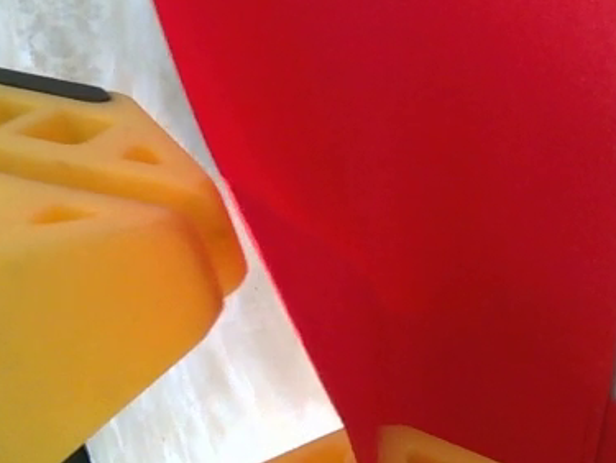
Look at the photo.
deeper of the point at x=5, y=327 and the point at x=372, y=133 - the point at x=372, y=133
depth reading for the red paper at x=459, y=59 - 8.8 centimetres
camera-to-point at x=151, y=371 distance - 7.6 centimetres
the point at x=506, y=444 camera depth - 9.3 centimetres
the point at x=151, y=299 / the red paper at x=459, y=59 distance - 5.2 centimetres
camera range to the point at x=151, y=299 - 7.5 centimetres
